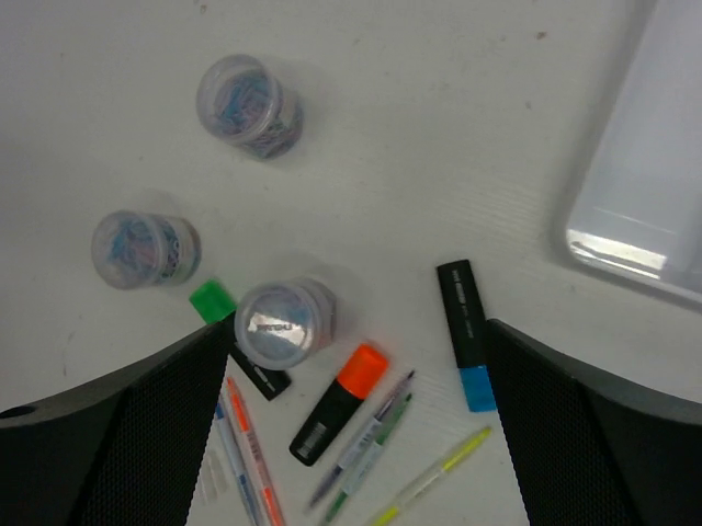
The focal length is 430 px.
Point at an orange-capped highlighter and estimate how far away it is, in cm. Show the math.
Location: (354, 382)
Edges: (324, 395), (351, 415)
Apparent span = √((351 − 324)² + (415 − 395)²) = 34 px
Physical span ≈ 2.5 cm
Depth = focal length × physical span / apparent span = 430 × 2.5 / 34 = 31.6 cm
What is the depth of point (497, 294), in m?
0.302
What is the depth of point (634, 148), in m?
0.277
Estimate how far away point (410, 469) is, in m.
0.322
